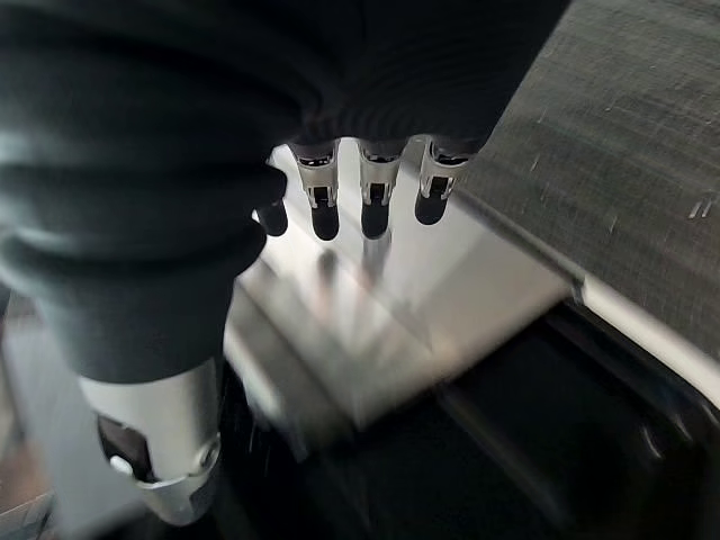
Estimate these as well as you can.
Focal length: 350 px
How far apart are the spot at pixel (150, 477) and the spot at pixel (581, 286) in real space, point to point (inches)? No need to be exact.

Around 7 in.

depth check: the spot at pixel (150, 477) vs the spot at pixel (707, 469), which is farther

The spot at pixel (707, 469).

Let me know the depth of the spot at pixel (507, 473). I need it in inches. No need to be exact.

Around 5 in.

